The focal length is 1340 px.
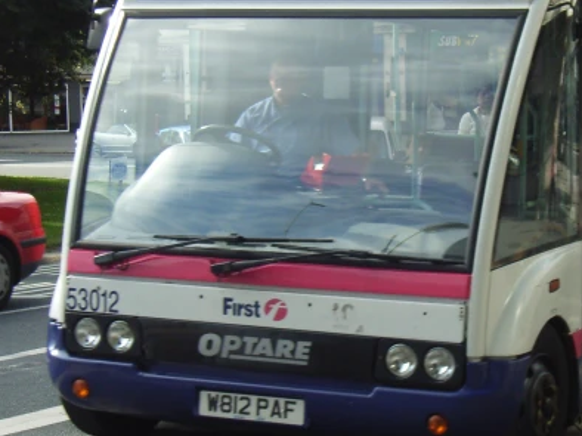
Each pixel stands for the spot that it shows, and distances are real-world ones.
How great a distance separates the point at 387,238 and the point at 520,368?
29.9 inches

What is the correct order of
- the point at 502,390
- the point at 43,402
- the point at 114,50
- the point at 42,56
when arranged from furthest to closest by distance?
the point at 42,56 → the point at 43,402 → the point at 114,50 → the point at 502,390

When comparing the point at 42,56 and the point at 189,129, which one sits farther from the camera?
the point at 42,56

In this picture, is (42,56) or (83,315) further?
(42,56)

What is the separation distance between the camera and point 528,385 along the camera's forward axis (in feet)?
18.2

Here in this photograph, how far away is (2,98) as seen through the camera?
2523 centimetres

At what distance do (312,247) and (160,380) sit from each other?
2.93 feet

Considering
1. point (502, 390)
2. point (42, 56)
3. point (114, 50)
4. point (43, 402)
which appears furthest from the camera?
point (42, 56)

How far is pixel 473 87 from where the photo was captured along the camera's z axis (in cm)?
550

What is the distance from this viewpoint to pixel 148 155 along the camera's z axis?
6.05 m

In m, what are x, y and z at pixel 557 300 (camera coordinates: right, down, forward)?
(1.18, 0.37, 5.86)

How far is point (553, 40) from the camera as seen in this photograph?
5776mm

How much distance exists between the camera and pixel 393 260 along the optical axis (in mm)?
5380

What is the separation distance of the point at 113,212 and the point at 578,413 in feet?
7.62

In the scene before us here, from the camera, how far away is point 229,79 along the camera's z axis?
5978mm

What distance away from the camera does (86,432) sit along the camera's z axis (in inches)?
259

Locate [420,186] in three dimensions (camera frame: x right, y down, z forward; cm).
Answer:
(53, -13, 550)

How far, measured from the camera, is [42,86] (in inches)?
942

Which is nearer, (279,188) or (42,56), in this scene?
(279,188)

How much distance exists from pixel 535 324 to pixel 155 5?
90.5 inches

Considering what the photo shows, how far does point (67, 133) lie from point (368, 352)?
59.6 meters

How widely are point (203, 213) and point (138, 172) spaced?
0.42 meters

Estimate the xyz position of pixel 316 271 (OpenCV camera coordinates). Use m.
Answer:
(0.11, 0.22, 5.47)
